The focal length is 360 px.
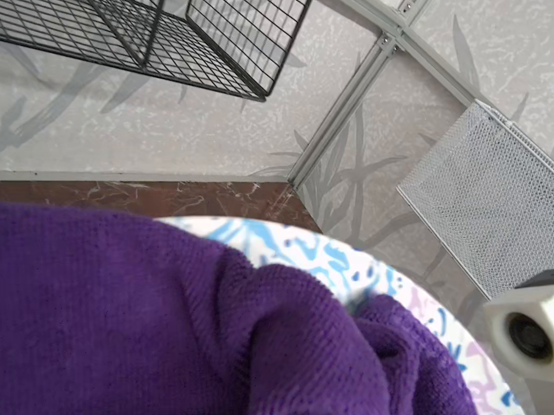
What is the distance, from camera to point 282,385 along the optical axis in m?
0.066

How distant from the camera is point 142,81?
0.533 meters

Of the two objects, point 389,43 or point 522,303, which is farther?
point 389,43

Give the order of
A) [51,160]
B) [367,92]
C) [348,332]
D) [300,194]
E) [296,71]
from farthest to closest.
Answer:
[300,194]
[367,92]
[296,71]
[51,160]
[348,332]

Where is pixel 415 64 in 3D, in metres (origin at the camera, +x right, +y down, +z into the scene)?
(0.271, -0.260, 0.694)

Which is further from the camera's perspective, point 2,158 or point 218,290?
point 2,158

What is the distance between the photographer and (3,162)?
500mm

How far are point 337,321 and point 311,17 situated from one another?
2.041 ft

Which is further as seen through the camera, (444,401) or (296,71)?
(296,71)

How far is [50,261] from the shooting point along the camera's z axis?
88 mm

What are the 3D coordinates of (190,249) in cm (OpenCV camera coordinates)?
(-2.3, 1.1, 9.7)

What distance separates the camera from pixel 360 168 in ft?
2.603

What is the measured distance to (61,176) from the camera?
1.739 ft

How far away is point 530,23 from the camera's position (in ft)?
1.858

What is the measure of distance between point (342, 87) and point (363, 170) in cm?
17.5

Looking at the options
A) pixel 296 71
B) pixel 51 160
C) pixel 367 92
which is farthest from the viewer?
pixel 367 92

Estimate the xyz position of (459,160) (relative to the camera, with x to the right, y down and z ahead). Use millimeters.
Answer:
(325, -78, 621)

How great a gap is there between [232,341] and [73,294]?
40mm

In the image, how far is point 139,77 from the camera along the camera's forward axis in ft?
1.726

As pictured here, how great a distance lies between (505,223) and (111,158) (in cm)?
65.4

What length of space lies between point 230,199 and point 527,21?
57.7 cm

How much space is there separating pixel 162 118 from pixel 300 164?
0.375 metres

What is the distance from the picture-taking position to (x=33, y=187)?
1.618 ft
